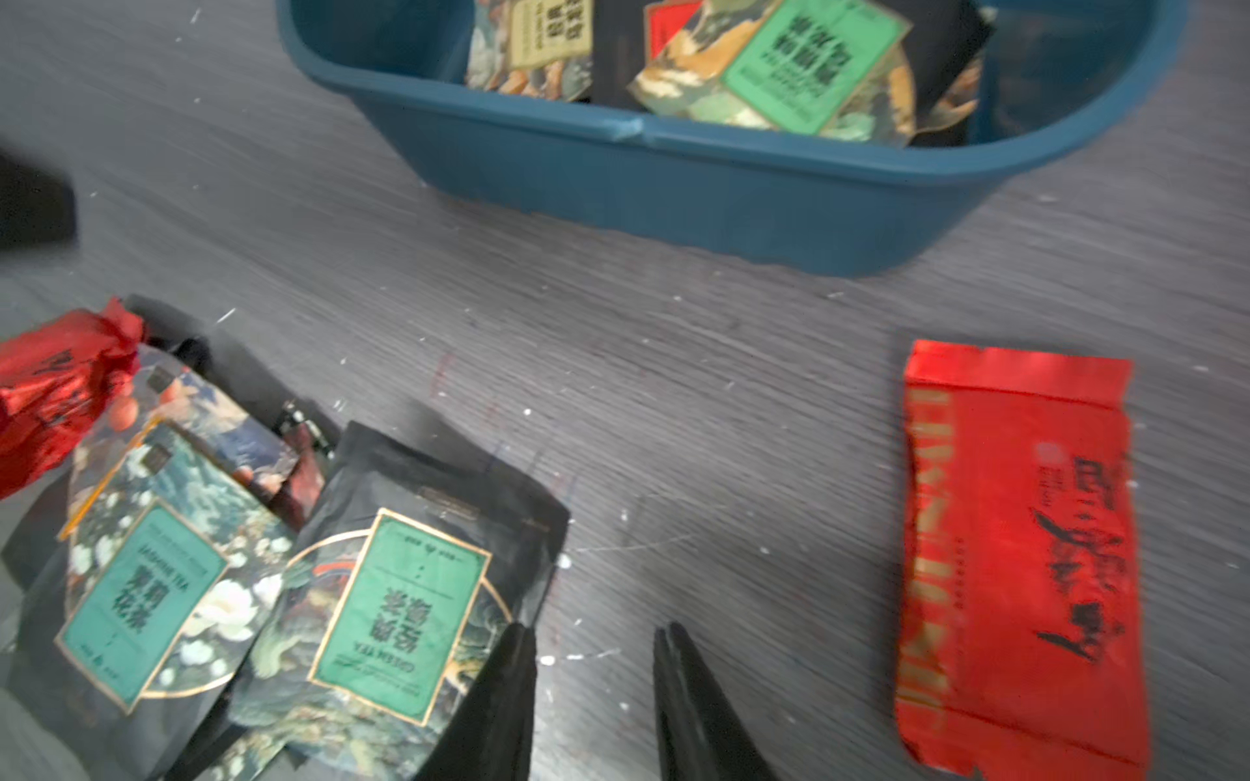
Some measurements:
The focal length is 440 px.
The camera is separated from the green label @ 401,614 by 127 mm.
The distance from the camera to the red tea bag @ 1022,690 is 108 mm.
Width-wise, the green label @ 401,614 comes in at 36 mm.
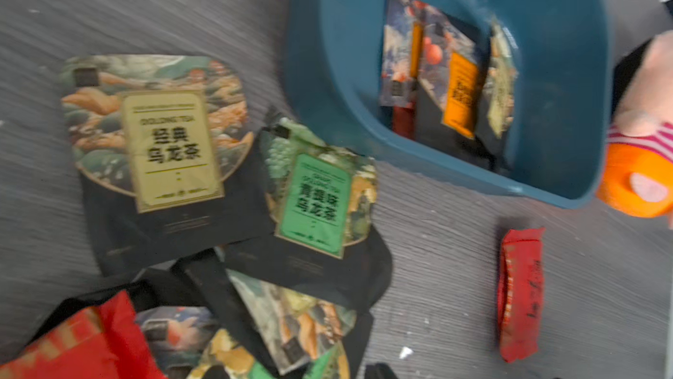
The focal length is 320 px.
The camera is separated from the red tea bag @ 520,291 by 272 mm.
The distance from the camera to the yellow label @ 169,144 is 147 mm.
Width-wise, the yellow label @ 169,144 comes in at 37 mm.
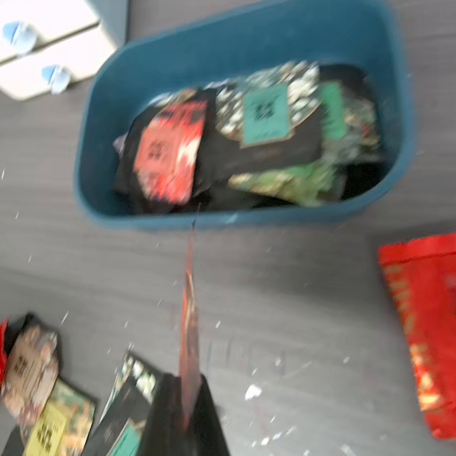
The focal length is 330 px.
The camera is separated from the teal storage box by 249 mm.
